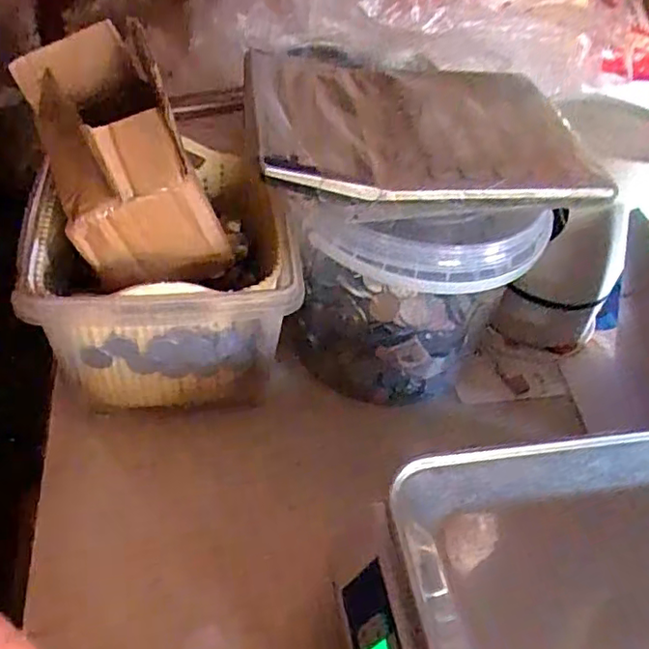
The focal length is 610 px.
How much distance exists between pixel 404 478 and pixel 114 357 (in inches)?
7.71

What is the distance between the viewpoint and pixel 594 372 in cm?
52.0

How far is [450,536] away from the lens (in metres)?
0.262

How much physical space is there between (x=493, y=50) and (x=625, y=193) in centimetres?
19.4

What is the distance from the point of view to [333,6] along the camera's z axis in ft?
1.526

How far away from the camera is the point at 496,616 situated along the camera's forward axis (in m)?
0.250

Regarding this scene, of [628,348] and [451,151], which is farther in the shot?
[628,348]

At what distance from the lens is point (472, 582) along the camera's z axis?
0.836 feet

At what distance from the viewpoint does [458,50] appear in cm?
50.3

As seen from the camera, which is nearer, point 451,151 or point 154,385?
point 451,151

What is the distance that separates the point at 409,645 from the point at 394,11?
0.410m

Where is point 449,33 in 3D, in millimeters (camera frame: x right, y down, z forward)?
(98, -228, 481)

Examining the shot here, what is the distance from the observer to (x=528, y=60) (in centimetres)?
53.0

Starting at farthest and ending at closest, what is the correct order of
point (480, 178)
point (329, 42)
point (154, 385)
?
point (329, 42) > point (154, 385) > point (480, 178)

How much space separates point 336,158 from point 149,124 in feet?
0.333

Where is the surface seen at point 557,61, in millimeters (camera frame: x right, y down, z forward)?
(205, -231, 540)

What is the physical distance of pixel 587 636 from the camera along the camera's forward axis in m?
0.247

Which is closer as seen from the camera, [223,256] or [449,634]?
[449,634]

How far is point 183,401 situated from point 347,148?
19.7 centimetres

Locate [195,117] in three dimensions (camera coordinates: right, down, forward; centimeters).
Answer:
(-10.2, -16.3, 48.5)

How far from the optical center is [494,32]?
49.9 centimetres

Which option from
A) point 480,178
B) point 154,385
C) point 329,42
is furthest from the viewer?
point 329,42

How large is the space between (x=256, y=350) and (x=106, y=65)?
211 mm
